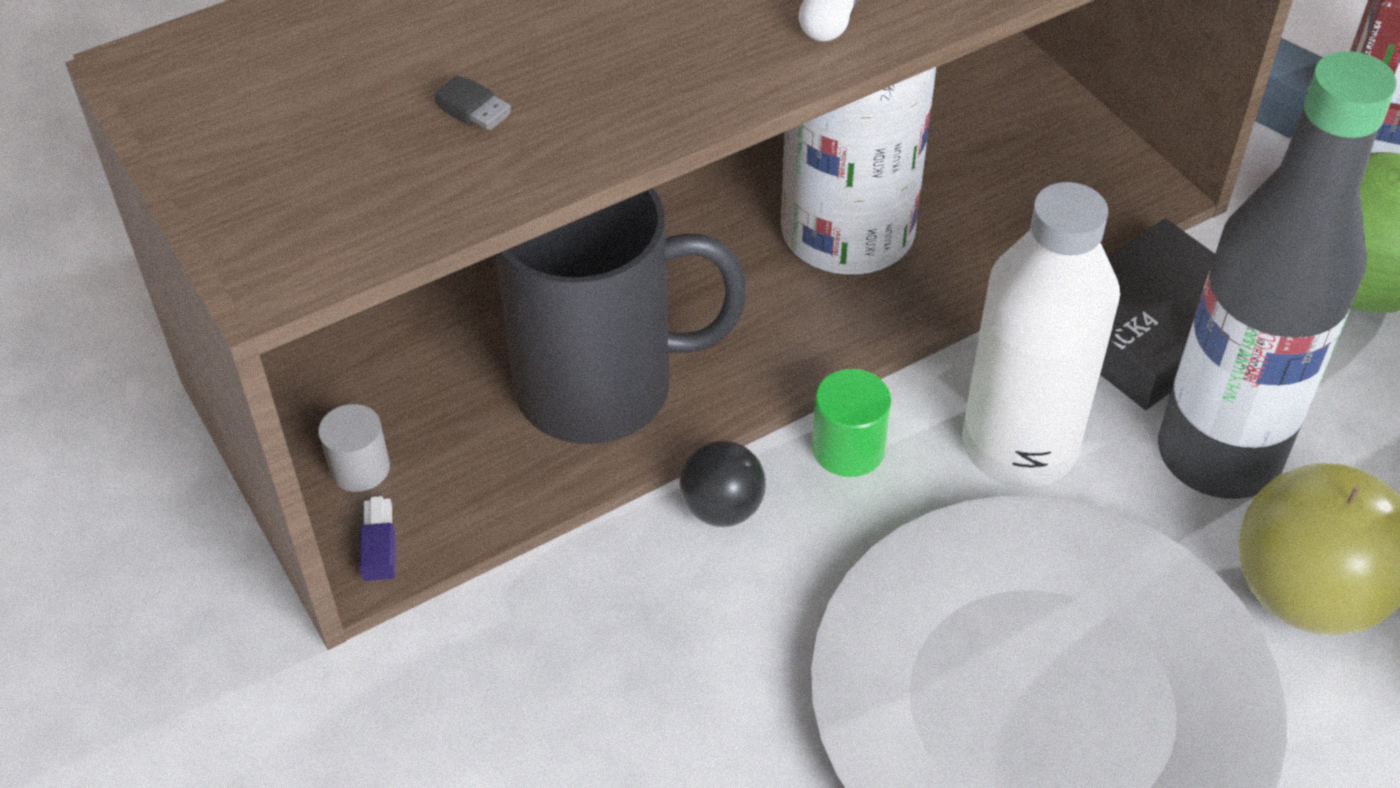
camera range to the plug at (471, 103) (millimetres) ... 694
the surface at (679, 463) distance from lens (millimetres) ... 837
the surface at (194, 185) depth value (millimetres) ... 678
